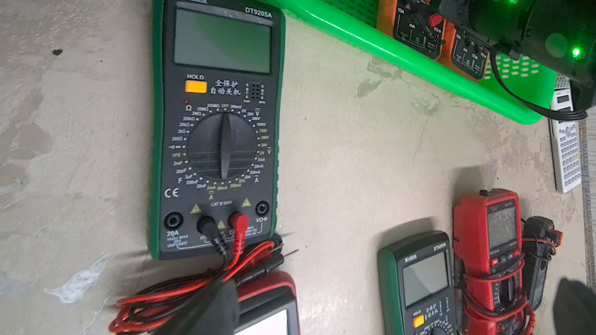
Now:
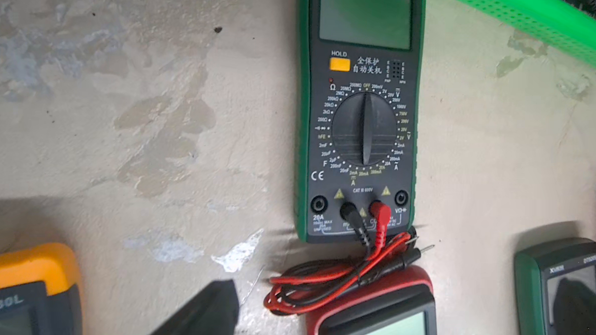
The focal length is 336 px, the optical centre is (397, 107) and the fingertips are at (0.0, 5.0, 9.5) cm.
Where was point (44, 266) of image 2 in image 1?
out of view
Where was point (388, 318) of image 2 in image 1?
[249, 321]
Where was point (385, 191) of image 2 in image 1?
[245, 203]
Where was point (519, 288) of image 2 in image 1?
[382, 280]
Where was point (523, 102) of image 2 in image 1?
[382, 118]
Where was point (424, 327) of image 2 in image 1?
[286, 325]
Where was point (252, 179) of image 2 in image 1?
[97, 203]
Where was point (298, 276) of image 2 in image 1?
[149, 294]
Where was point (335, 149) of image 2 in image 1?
[191, 166]
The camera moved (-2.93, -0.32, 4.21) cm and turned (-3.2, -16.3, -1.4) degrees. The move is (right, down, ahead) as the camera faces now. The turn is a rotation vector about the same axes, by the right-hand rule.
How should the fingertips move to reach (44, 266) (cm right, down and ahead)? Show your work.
In image 1: out of view, so can't triangulate
Estimated depth ≈ 14.8 cm
Right of the camera ≈ -15.6 cm
Down from the camera ≈ 6.6 cm
Offset = (right, down, depth) - fingertips = (-15.6, 6.6, 14.8) - (0.0, 5.0, 9.5) = (-15.6, 1.6, 5.3) cm
Is that point where the fingertips would close? no
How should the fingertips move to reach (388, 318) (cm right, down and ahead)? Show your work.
In image 1: (249, 321)
Lens distortion: small
Without the rotation = (249, 321) rotated by (3.2, 16.3, 1.4) degrees = (351, 278)
Parallax in y = 278 - 318 = -40 px
Pixels from centre = 278 - 107 = 171 px
Depth = (focal length · move down - pixels from centre · move ahead) / parallax = (336 · (-0.32) - 171 · 4.21) / (-40) = (-107.52 - 719.91) / (-40) = -827.43 / (-40) = 20.7 cm
Right of the camera ≈ -0.5 cm
Down from the camera ≈ 12.2 cm
Offset = (right, down, depth) - fingertips = (-0.5, 12.2, 20.7) - (0.0, 5.0, 9.5) = (-0.5, 7.2, 11.2) cm
Is that point where the fingertips would close? no
